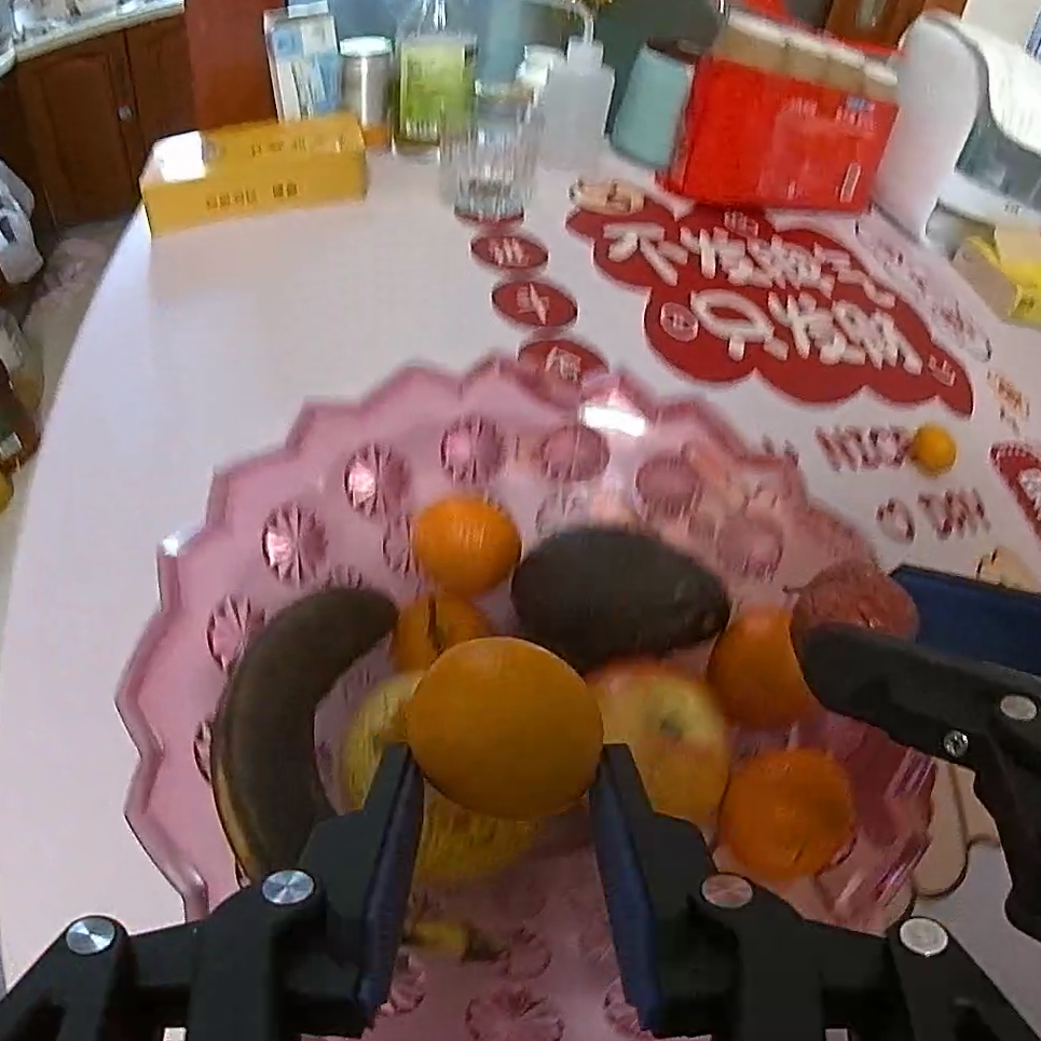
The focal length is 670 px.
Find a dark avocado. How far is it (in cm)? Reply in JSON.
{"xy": [598, 593], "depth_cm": 22.8}
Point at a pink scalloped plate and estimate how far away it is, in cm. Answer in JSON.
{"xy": [532, 1027], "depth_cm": 16.6}
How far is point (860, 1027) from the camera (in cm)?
6.1
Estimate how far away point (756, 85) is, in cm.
40.6
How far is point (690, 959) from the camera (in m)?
0.069
